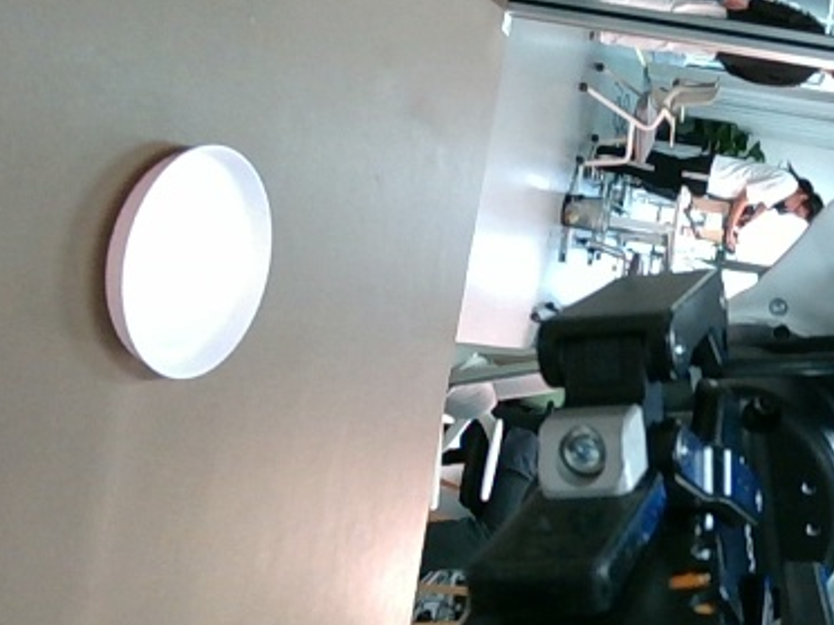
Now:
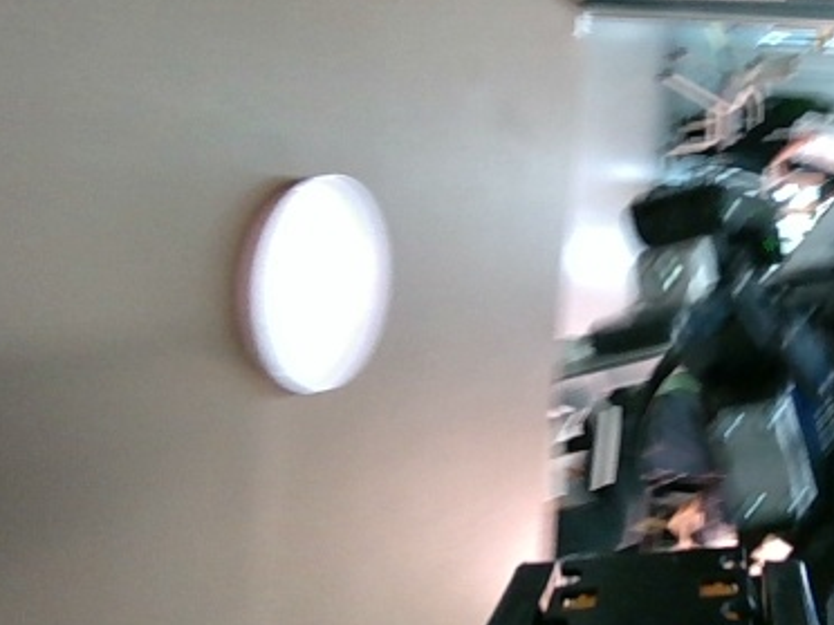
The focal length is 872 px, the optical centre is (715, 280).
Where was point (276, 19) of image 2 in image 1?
out of view
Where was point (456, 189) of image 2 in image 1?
[355, 176]
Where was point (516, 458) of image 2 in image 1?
[394, 464]
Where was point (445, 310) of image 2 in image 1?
[331, 302]
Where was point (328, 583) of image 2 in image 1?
[172, 587]
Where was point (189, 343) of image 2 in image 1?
[34, 313]
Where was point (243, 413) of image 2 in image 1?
[91, 395]
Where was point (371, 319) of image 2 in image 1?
[248, 304]
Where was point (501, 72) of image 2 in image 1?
[414, 61]
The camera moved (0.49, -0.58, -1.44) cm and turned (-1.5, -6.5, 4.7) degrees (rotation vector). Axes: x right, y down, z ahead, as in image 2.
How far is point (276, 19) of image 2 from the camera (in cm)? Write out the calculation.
In image 1: out of view, so can't triangulate
Depth by eye ≈ 67.9 cm
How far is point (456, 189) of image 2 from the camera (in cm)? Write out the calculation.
In image 1: (355, 176)
Lens distortion: small
With the camera's turn undone = (355, 176) rotated by (1.5, 6.5, -4.7) degrees = (457, 182)
Disparity in y = 182 − 189 = -7 px, too small to triangulate
Depth by eye ≈ 102.7 cm
